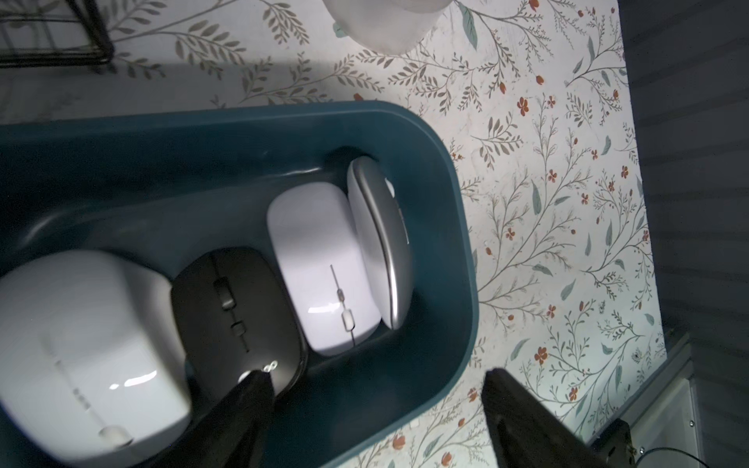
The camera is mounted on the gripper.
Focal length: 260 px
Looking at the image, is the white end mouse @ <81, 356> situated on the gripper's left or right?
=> left
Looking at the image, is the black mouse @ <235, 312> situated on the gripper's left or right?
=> left
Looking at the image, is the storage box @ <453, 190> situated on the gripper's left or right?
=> right
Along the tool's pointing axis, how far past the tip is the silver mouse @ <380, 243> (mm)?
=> roughly 74 millimetres
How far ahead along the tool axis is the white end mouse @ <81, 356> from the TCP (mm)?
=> roughly 18 millimetres
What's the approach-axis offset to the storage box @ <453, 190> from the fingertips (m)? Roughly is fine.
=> roughly 0.09 metres
